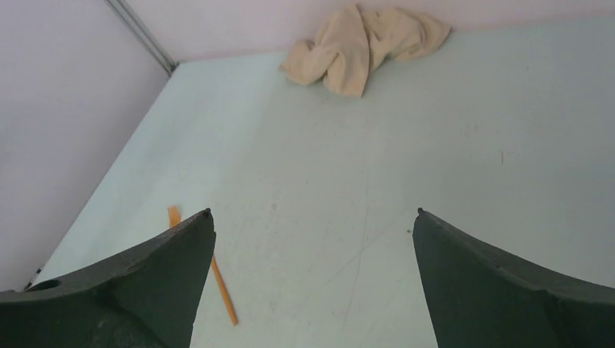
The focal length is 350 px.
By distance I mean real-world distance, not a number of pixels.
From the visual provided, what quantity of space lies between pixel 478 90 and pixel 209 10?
652 millimetres

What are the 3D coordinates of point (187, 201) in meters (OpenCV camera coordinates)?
(-0.240, 0.055, 0.703)

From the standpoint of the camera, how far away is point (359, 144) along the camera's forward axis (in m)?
0.62

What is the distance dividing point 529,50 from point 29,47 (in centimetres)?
102.5

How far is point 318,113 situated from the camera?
2.327 feet

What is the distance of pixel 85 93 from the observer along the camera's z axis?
885 mm

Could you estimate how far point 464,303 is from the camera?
96mm

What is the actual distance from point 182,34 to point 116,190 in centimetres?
45.5

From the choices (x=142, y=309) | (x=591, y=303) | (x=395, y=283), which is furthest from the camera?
(x=395, y=283)

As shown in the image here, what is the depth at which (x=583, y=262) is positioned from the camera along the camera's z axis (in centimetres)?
40.2

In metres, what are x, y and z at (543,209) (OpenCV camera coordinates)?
(0.316, 0.047, 0.452)

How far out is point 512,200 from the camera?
0.47 metres

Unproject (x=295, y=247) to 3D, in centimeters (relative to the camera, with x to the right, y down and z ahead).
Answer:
(-1.8, 11.7, 55.5)

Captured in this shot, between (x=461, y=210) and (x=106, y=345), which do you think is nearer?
(x=106, y=345)

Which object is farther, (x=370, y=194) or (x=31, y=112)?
(x=31, y=112)

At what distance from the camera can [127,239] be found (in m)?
0.70

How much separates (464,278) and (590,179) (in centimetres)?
48.8

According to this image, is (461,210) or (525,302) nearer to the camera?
(525,302)

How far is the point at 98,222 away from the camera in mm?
762

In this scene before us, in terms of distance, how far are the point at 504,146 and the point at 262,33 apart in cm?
62.0

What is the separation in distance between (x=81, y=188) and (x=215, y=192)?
0.44 meters

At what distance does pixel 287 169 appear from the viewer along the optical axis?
2.145 ft

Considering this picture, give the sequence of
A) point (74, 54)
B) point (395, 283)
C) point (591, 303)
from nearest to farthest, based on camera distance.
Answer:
point (591, 303) → point (395, 283) → point (74, 54)
